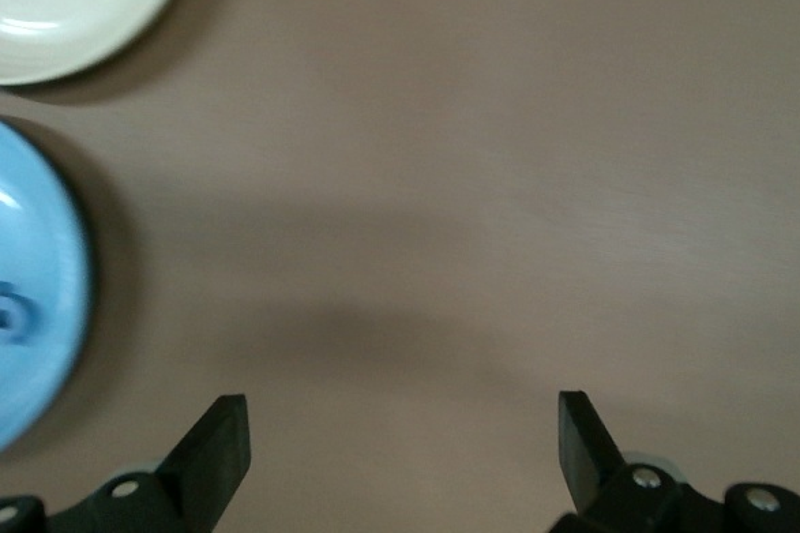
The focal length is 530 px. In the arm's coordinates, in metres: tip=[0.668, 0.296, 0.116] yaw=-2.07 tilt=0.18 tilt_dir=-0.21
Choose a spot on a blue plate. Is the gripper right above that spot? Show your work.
Blue plate: pixel (42, 288)
Where the gripper would land: (429, 330)
Offset right in the image ~ -0.210 m
Offset up in the image ~ 0.027 m
Image right, in the arm's axes = (cos(yaw), sin(yaw)) = (cos(-2.07), sin(-2.07)) = (-0.479, -0.878)
Image up, in the arm's axes = (-sin(yaw), cos(yaw)) = (0.878, -0.479)
Move = offset right * image right + offset up * image up = -0.210 * (-0.479, -0.878) + 0.027 * (0.878, -0.479) = (0.124, 0.171) m
Target = tip + move = (0.668, 0.296) + (0.124, 0.171) = (0.792, 0.467) m
Distance to move = sqrt(0.124**2 + 0.171**2) = 0.211 m
Lined up (within 0.02 m)? 0.211 >= 0.02, so no
